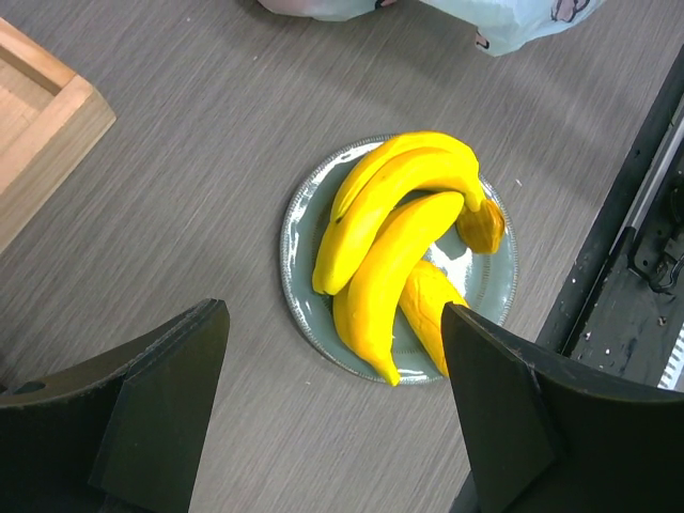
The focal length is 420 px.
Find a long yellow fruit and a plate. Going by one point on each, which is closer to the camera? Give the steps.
Long yellow fruit: pixel (376, 285), depth ≈ 30.2 cm
Plate: pixel (485, 278), depth ≈ 39.0 cm
Depths: 30.2 < 39.0
Answer: long yellow fruit
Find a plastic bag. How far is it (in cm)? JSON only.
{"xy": [507, 24], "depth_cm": 29.9}
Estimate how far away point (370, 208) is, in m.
0.303
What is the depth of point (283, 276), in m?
0.343
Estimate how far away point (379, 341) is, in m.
0.304
